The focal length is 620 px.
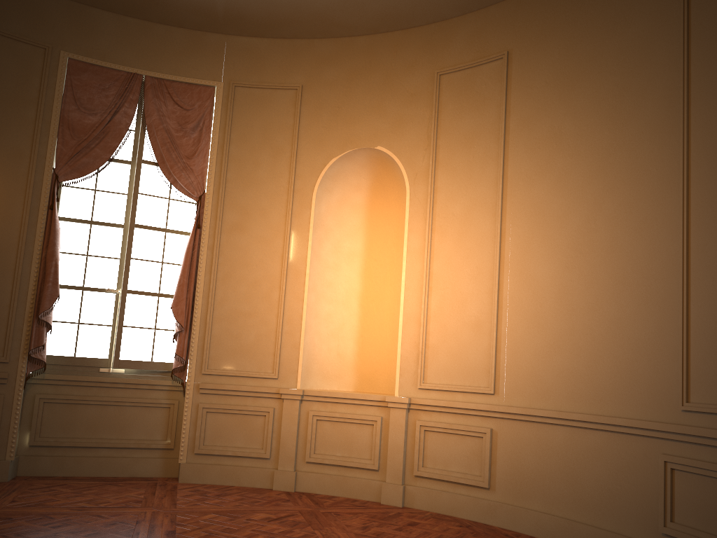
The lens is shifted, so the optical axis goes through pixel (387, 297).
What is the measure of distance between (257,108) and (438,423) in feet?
11.3

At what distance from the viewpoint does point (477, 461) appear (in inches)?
190

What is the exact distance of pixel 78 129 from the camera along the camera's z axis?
5.58 m

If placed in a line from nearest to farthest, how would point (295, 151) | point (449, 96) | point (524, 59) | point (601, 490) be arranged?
point (601, 490), point (524, 59), point (449, 96), point (295, 151)

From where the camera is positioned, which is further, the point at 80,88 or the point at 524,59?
the point at 80,88

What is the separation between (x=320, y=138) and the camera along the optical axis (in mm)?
5897

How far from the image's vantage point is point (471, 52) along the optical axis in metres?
5.39

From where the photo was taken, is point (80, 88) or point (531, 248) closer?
point (531, 248)

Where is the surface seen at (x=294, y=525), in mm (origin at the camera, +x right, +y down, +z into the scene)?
(-637, 1565, 4263)

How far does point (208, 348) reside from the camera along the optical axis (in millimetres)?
5688

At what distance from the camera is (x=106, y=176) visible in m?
5.85

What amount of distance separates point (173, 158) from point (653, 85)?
416 centimetres

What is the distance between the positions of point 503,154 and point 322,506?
125 inches

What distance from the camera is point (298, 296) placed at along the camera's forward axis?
18.8ft

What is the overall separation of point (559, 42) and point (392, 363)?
304cm

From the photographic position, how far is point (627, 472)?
3877mm

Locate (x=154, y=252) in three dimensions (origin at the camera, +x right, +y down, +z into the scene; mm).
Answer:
(-2196, -426, 5857)

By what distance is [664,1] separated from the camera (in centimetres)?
402

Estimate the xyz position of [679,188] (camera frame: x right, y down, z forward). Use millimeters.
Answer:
(1766, -662, 3751)

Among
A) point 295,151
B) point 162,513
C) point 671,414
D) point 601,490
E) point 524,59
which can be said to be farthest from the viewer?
point 295,151

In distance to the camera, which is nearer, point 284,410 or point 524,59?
point 524,59

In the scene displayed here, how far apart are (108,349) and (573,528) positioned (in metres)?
4.25

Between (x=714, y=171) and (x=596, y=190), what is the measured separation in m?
0.92
